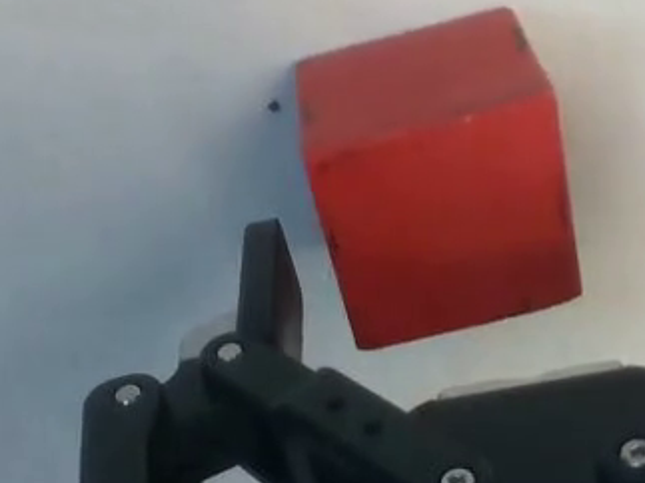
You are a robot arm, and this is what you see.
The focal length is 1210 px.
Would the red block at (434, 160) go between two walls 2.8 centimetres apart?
Nope.
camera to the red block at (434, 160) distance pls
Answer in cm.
Approximately 23.3 centimetres.
